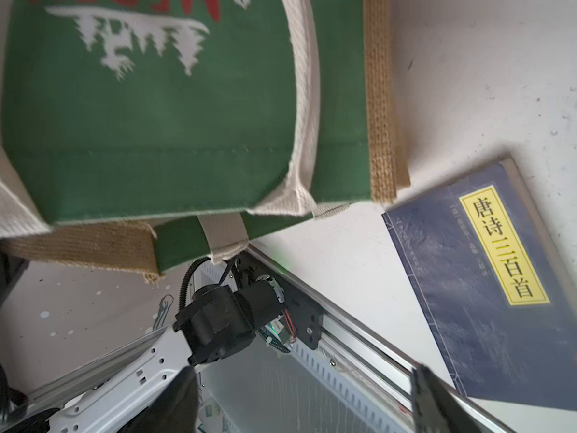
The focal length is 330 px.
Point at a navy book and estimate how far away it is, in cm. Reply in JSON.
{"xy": [518, 342], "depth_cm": 27.1}
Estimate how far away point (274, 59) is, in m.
0.131
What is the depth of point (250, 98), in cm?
12.9
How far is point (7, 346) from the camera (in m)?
0.571
